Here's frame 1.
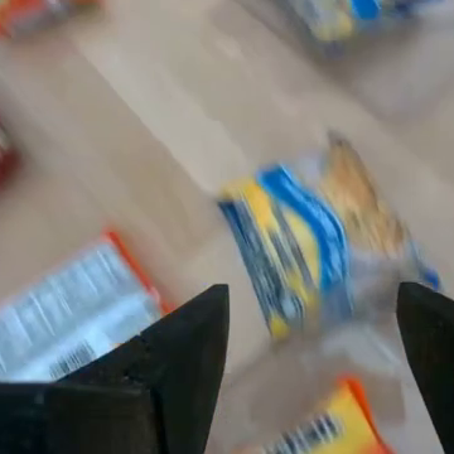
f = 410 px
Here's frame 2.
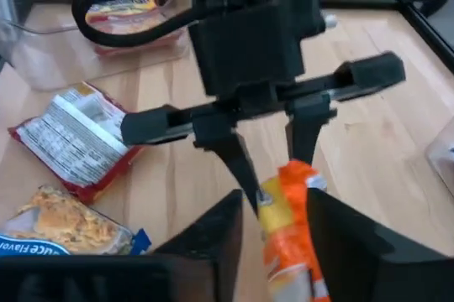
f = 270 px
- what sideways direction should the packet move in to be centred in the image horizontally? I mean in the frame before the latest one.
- Left.
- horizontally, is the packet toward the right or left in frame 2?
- Left.
